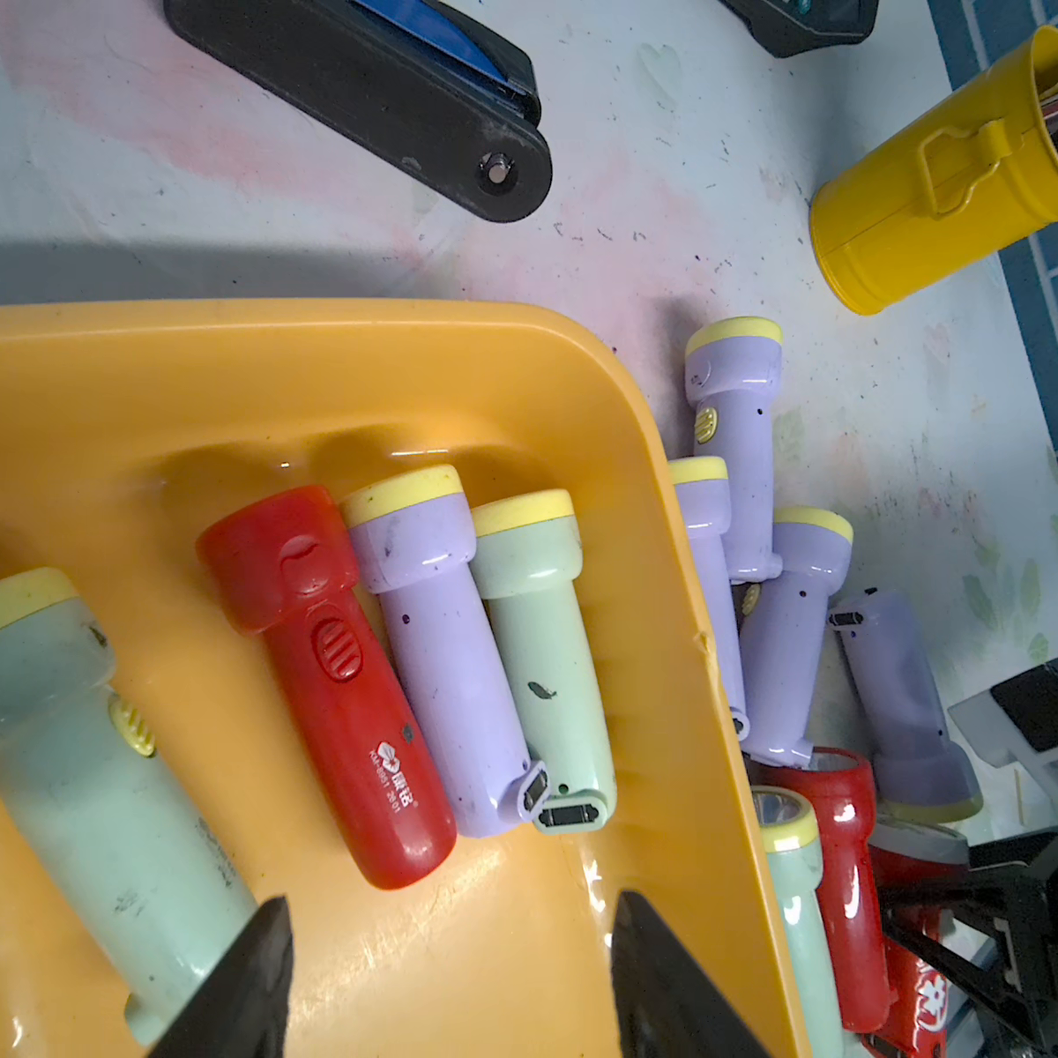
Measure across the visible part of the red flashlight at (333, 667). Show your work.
Actual span ~ 11.8 cm
Edge pixels: (254, 504), (431, 870)
Apparent span = sqrt((431 - 254)**2 + (870 - 504)**2) = 407 px
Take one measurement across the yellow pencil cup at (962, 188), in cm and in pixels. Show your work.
Actual span ~ 8.5 cm
Edge pixels: (925, 113), (995, 252)
Apparent span = sqrt((995 - 925)**2 + (252 - 113)**2) = 156 px
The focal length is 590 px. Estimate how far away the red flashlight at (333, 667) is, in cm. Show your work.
Distance from the camera = focal length * actual span / apparent span = 590 * 11.8 / 407 = 17.1 cm
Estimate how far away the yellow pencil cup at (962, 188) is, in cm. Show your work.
Distance from the camera = focal length * actual span / apparent span = 590 * 8.5 / 156 = 32.1 cm
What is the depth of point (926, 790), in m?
0.324
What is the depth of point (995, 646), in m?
0.447
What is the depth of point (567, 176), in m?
0.308
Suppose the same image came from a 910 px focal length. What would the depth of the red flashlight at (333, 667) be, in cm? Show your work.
Distance from the camera = focal length * actual span / apparent span = 910 * 11.8 / 407 = 26.4 cm
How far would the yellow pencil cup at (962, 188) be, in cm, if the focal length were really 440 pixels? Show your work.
Distance from the camera = focal length * actual span / apparent span = 440 * 8.5 / 156 = 24.0 cm
